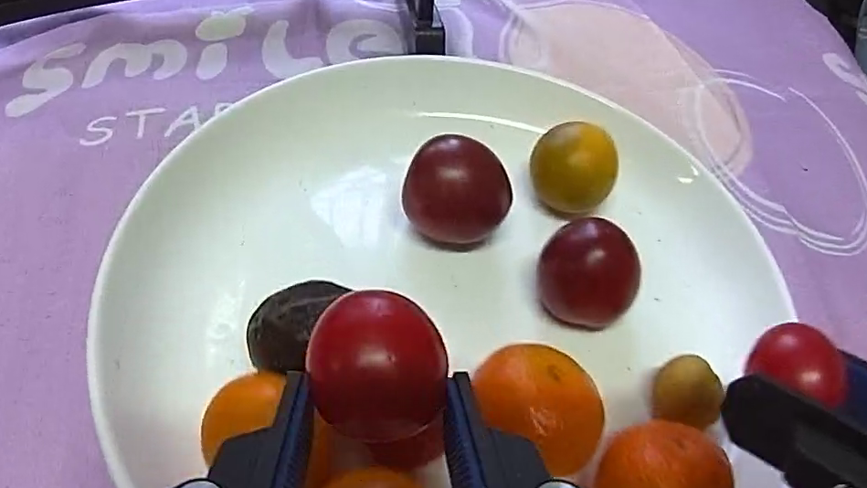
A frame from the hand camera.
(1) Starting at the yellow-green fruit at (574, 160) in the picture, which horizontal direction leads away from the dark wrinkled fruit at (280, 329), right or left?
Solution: Right.
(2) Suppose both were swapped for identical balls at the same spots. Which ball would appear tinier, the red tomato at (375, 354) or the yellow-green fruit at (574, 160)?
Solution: The yellow-green fruit.
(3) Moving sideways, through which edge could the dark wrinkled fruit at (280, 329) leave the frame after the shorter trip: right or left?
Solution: Left.
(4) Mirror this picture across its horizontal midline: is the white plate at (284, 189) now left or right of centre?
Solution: Left.
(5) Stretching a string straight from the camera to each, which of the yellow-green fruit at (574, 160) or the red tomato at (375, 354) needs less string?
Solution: The red tomato.
